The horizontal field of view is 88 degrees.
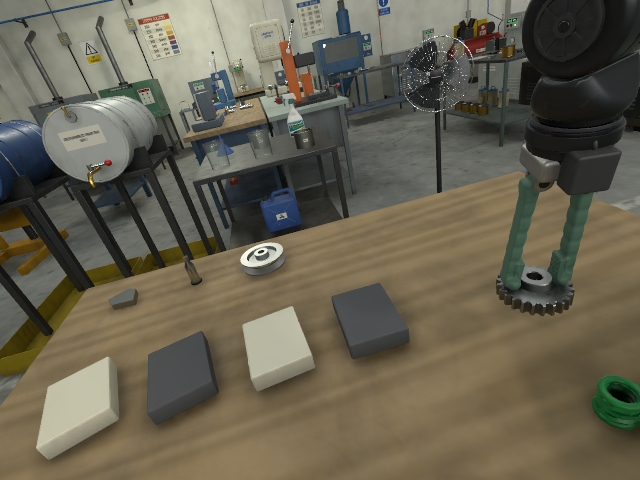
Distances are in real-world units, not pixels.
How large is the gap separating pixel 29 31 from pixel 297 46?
204.13 inches

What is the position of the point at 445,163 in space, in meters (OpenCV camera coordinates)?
(1.323, -0.806, 3.472)

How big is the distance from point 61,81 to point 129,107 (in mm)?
6817

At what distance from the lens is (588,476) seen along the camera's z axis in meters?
0.31

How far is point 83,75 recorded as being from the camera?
22.239ft

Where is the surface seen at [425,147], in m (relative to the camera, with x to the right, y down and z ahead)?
(1.308, -1.147, 4.085)

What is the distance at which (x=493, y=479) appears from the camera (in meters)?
0.32

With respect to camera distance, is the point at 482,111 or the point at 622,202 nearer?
the point at 622,202

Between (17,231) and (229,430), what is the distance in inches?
225.84

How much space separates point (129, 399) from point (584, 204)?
2.097ft

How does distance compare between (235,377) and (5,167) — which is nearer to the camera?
(235,377)

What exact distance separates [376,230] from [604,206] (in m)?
0.47

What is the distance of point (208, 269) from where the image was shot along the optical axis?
0.80m

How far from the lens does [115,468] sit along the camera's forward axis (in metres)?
0.41

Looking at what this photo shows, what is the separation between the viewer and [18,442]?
0.47 meters

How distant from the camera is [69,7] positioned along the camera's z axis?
6.09m

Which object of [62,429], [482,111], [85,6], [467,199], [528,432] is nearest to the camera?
[528,432]

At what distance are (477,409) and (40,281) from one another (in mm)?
3730

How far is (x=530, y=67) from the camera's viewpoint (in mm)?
4078

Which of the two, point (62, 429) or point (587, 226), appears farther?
point (587, 226)

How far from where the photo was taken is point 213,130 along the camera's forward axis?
2733mm

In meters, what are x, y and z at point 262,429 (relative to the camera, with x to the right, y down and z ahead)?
(-0.073, 0.239, 0.415)

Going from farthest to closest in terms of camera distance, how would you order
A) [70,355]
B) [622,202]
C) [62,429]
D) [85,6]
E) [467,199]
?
1. [85,6]
2. [622,202]
3. [467,199]
4. [70,355]
5. [62,429]
